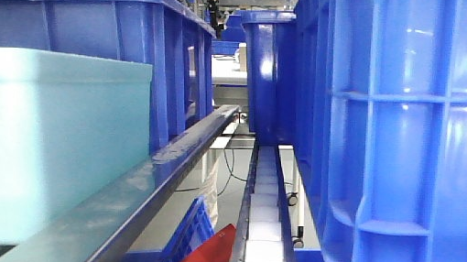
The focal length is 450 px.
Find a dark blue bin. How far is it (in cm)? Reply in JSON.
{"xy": [269, 29], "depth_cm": 56.8}
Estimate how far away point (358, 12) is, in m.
0.21
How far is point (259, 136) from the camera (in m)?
0.62
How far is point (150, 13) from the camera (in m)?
0.45
